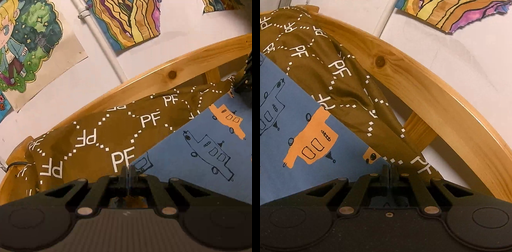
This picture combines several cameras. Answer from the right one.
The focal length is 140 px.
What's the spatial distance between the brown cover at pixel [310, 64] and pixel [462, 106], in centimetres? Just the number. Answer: 21.5
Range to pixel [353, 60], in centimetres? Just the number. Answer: 21.9
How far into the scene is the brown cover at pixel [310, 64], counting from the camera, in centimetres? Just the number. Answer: 18.0
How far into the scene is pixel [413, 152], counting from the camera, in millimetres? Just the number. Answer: 179
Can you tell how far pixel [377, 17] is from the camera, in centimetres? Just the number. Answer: 25.0
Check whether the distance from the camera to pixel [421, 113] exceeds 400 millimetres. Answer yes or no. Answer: No.
